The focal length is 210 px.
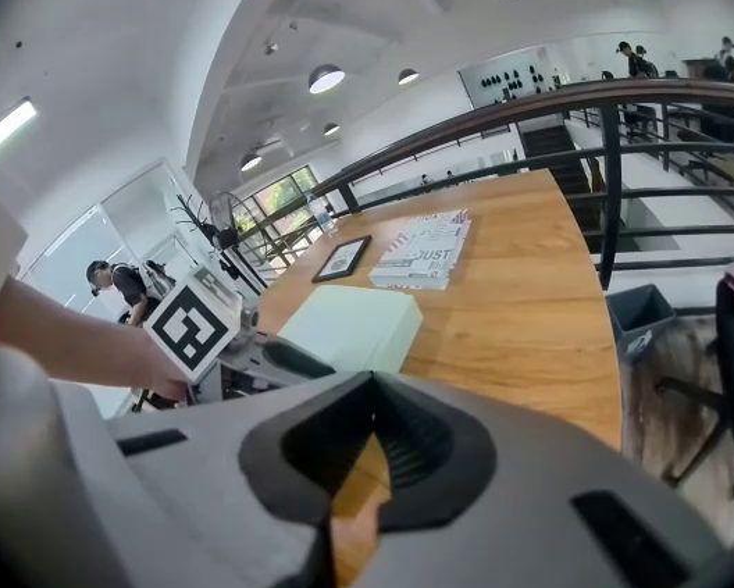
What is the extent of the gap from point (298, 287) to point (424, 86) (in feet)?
21.775

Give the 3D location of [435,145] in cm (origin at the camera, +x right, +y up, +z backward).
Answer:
(28.2, 61.1, -71.5)

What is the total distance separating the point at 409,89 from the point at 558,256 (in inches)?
268.36

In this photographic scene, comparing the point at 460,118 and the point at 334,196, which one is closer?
the point at 460,118

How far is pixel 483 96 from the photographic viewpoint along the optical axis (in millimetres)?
3732

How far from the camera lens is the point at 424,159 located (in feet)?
17.973

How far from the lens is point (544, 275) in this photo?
270 mm

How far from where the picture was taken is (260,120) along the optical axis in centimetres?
380.9

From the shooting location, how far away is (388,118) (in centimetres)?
501.6

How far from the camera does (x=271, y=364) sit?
203 mm

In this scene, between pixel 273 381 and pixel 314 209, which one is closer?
pixel 273 381

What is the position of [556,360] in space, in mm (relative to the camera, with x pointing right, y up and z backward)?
(218, -84, -190)

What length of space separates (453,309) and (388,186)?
23.102ft

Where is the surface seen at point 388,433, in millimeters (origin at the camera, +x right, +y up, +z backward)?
(10, -70, -97)

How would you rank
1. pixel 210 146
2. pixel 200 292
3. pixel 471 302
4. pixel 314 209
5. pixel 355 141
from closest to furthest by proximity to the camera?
pixel 200 292
pixel 471 302
pixel 314 209
pixel 210 146
pixel 355 141

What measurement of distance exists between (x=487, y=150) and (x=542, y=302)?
6.180 meters

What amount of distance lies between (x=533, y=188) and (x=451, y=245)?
0.352 meters

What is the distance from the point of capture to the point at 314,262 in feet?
2.620

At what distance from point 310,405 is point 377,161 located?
3.460 ft

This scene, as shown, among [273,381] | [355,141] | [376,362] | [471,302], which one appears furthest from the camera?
[355,141]

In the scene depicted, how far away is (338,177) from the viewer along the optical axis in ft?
3.535

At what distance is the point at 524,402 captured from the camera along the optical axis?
184mm

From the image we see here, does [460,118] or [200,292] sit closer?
[200,292]
